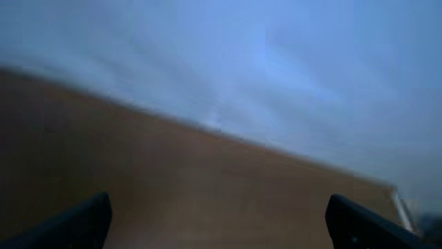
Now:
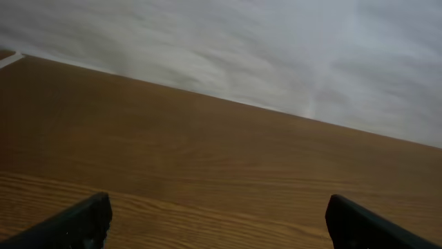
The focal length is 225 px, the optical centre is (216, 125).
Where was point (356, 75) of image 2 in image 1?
[261, 104]
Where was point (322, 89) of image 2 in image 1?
[226, 111]
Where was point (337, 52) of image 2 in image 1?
[243, 81]
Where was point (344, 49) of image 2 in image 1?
[251, 79]
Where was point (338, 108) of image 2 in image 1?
[241, 128]
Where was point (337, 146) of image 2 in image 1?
[220, 177]
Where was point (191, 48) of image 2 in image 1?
[70, 46]
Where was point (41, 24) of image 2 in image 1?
out of view
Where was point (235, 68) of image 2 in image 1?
[128, 76]
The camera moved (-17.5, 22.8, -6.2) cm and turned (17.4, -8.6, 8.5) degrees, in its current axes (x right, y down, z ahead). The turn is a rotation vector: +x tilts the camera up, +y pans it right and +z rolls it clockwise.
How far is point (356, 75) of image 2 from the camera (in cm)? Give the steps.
Match in image 1: (261, 104)
Lens distortion: small
With the camera's turn undone = (261, 104) rotated by (-17.4, 8.6, -8.5) degrees = (300, 164)
Parallax in y = 164 - 75 = 89 px
Pixels from centre = 164 - 125 = 39 px
Depth = (focal length * move down - pixels from centre * move ahead) / parallax = (225 * 22.8 - 39 * (-6.2)) / 89 = (5130 - (-241.8)) / 89 = 5371.8 / 89 = 60.4 cm
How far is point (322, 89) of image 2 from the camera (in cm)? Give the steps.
Match in image 1: (226, 111)
Lens distortion: small
With the camera's turn undone = (226, 111) rotated by (-17.4, 8.6, -8.5) degrees = (264, 177)
Parallax in y = 177 - 89 = 88 px
Pixels from centre = 177 - 125 = 52 px
Depth = (focal length * move down - pixels from centre * move ahead) / parallax = (225 * 22.8 - 52 * (-6.2)) / 88 = (5130 - (-322.4)) / 88 = 5452.4 / 88 = 62.0 cm
